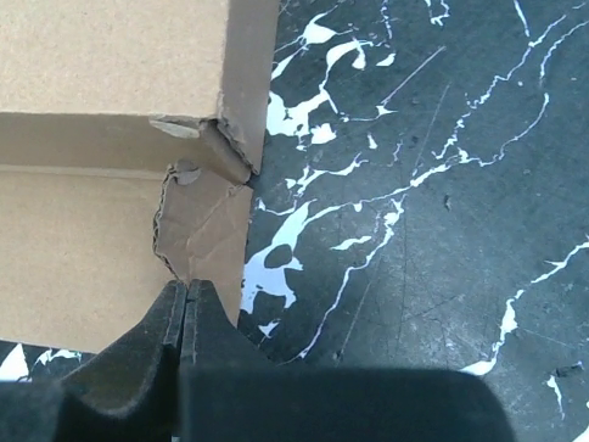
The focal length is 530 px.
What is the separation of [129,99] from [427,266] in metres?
0.100

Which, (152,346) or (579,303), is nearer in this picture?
(152,346)

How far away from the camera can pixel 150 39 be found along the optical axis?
0.115 metres

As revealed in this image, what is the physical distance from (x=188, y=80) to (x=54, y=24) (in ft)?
0.120

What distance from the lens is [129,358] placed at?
0.084 m

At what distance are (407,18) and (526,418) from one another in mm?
125

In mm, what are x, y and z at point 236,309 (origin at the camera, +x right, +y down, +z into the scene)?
(-19, 28, 167)

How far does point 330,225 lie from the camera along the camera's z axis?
169mm

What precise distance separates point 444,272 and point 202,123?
0.291 ft

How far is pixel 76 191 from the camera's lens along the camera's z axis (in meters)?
0.173

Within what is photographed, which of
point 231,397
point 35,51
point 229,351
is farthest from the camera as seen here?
point 35,51

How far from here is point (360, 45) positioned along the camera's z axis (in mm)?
175

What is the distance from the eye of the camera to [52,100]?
11.5 cm

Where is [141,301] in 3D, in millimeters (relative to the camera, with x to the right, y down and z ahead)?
(-50, 26, 168)

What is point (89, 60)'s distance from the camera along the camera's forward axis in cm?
11.6

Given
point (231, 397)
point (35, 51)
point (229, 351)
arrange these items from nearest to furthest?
point (231, 397), point (229, 351), point (35, 51)

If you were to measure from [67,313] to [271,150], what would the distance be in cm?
8.8

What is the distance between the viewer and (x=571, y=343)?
160 mm

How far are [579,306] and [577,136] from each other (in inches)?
1.92

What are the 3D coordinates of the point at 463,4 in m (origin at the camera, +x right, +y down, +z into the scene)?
(0.051, -0.067, 0.174)

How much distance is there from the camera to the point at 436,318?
0.163m

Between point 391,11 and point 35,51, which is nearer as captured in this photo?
point 35,51

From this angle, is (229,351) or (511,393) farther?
(511,393)
